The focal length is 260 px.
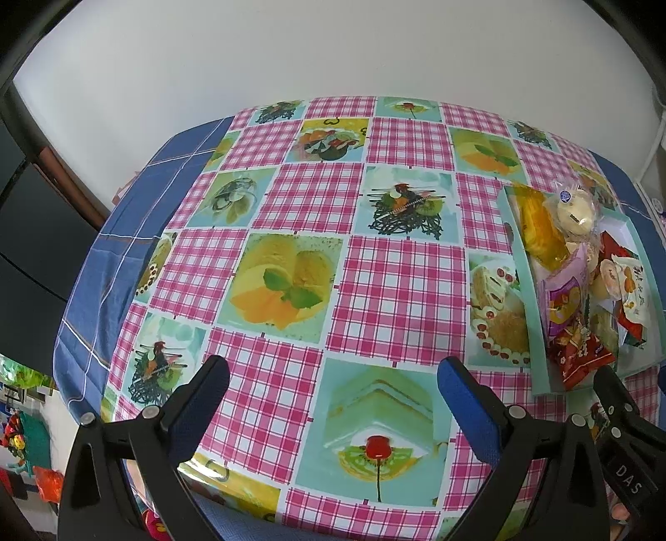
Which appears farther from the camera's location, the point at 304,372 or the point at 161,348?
the point at 161,348

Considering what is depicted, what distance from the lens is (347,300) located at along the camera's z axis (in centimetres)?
24.0

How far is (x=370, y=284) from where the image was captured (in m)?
0.24

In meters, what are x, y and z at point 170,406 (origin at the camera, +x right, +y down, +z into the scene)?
(-0.054, 0.040, 0.066)

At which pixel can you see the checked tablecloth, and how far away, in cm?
(291, 200), 31.4 cm

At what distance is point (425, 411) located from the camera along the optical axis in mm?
182

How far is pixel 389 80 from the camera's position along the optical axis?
359 mm

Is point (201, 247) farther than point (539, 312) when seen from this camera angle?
Yes

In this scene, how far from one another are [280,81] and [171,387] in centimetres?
56.5

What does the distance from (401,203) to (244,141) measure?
0.32 m

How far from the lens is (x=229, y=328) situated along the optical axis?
24.7cm

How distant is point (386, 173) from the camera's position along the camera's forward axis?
0.31m

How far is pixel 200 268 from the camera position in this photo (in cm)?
29.1

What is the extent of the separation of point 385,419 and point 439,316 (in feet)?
0.34

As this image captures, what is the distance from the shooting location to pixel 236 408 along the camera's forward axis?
204mm

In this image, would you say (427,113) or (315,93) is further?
(315,93)

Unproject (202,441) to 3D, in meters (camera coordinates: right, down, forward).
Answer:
(-0.123, 0.148, 0.188)

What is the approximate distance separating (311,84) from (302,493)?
0.62 m
